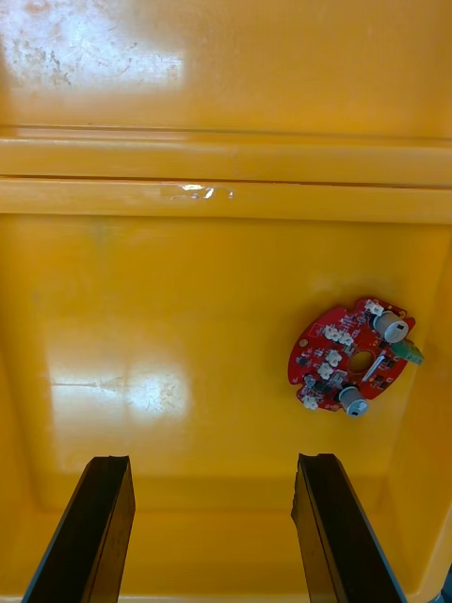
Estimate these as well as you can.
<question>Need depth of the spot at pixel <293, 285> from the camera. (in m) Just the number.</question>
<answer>0.244</answer>
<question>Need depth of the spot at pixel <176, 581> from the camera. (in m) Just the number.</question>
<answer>0.282</answer>
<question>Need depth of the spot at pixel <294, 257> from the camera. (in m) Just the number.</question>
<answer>0.237</answer>
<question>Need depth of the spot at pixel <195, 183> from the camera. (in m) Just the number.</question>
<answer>0.157</answer>
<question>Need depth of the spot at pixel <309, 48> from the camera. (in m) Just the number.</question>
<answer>0.193</answer>
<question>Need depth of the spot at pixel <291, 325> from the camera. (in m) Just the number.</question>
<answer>0.255</answer>
